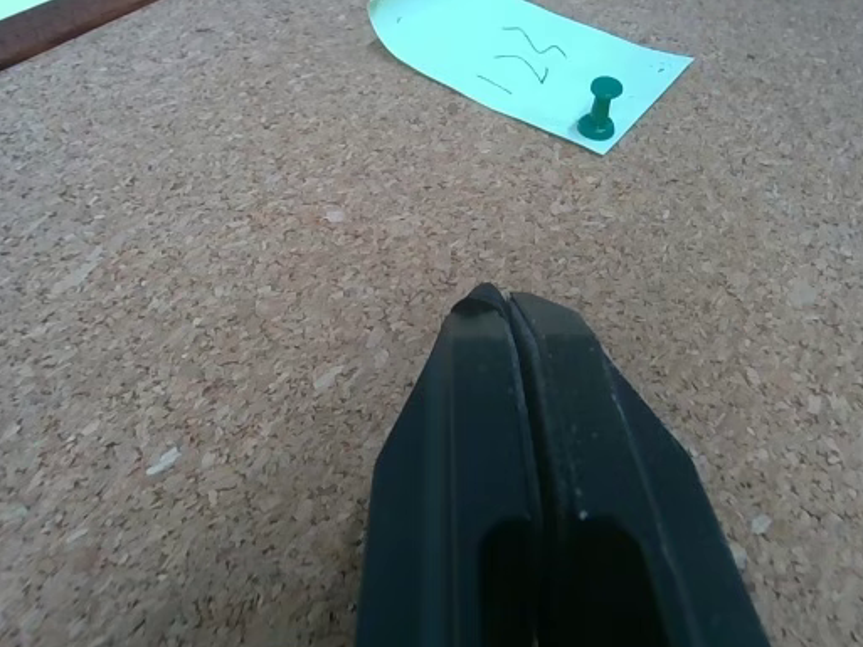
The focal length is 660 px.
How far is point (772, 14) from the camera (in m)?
0.20
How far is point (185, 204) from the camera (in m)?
0.13
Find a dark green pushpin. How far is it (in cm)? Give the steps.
Pixel: (598, 108)
Edge pixels: (592, 139), (611, 78)
Apparent span = √((611 − 592)² + (139 − 78)²) = 64 px
True span ≈ 1.4 cm
Distance from the camera = focal length × true span ÷ apparent span = 660 × 1.4 ÷ 64 = 14.4 cm
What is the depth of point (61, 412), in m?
0.10
